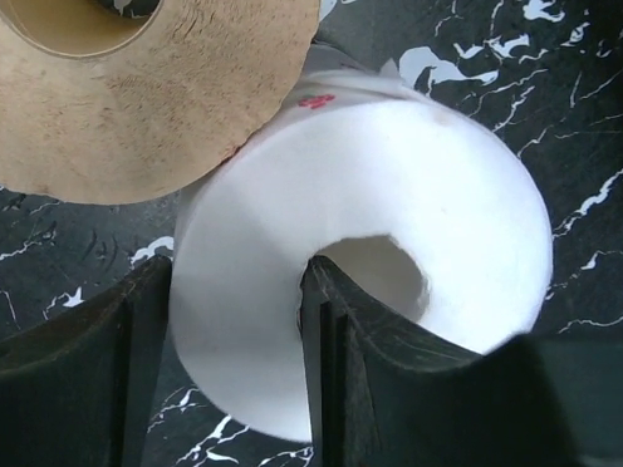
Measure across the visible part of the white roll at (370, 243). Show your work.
True span: about 10.5 cm
Opposite edges: (222, 410), (478, 123)
Span in the image = sqrt((478 - 222)^2 + (410 - 123)^2) = 385 px
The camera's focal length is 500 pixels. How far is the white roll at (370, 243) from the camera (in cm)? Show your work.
Distance = focal length * true span / span in the image = 500 * 10.5 / 385 = 13.6 cm
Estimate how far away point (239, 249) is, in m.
0.125
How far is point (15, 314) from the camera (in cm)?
25.8
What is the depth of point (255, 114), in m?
0.119
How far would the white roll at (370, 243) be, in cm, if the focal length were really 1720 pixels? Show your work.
Distance = focal length * true span / span in the image = 1720 * 10.5 / 385 = 46.9 cm
